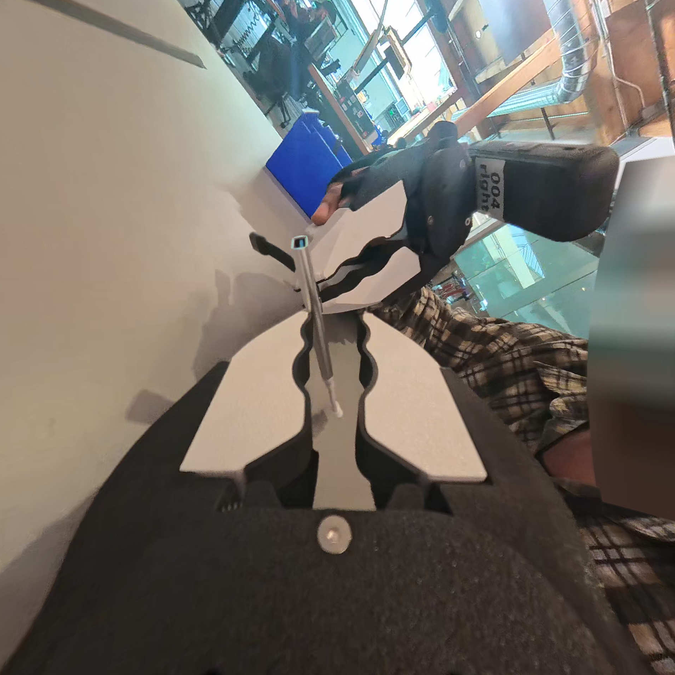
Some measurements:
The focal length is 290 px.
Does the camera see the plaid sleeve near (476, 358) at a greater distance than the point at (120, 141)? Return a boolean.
True
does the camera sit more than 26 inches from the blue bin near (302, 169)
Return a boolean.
False
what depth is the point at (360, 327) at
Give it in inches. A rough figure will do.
5 inches
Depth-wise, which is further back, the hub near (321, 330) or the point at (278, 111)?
The point at (278, 111)
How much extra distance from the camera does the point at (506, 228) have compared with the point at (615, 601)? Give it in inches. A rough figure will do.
163 inches
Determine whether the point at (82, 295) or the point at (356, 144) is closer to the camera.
The point at (82, 295)
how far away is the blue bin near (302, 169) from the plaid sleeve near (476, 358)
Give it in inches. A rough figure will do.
17 inches
